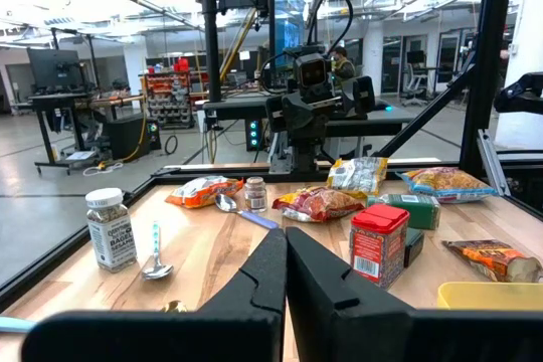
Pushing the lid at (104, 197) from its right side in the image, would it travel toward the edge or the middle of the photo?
The edge.
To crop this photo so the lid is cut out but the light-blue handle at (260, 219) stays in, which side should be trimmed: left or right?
Left.
